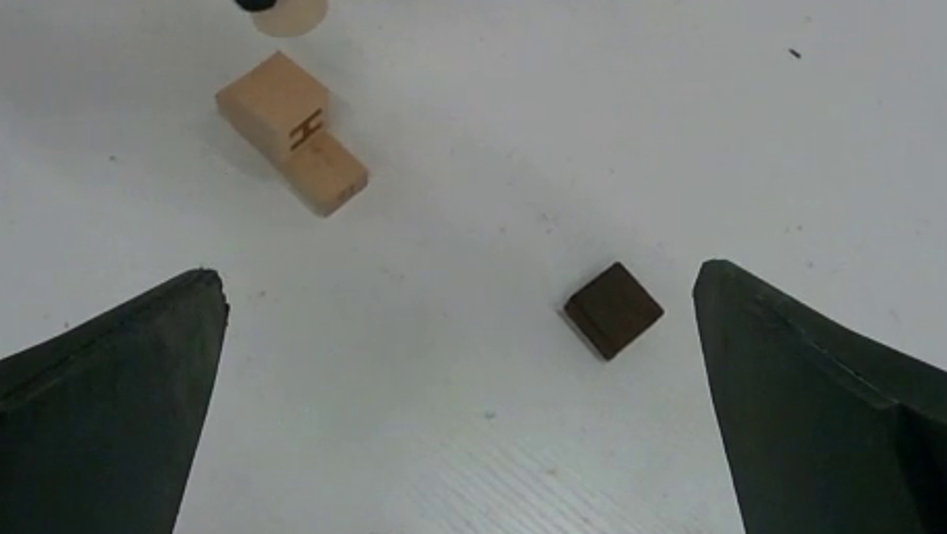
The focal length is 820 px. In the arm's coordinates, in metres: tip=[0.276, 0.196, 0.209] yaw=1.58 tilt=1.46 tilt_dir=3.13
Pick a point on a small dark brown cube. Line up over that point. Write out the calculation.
Small dark brown cube: pixel (611, 310)
Spot straight below the gripper: (400, 503)
Offset right in the picture: about 0.083 m
Offset up in the picture: about 0.075 m
Picture right, in the arm's axes = (cos(yaw), sin(yaw)) = (cos(1.58), sin(1.58)) = (-0.009, 1.000)
Picture up, in the arm's axes = (-sin(yaw), cos(yaw)) = (-1.000, -0.009)
Move = offset right * picture right + offset up * picture up = 0.083 * (-0.009, 1.000) + 0.075 * (-1.000, -0.009) = (-0.076, 0.082) m
Target = tip + move = (0.276, 0.196) + (-0.076, 0.082) = (0.200, 0.278) m
Distance to move = sqrt((-0.076)^2 + 0.082^2) = 0.112 m
Lined up to begin with (within 0.02 m)? 0.112 >= 0.02, so no
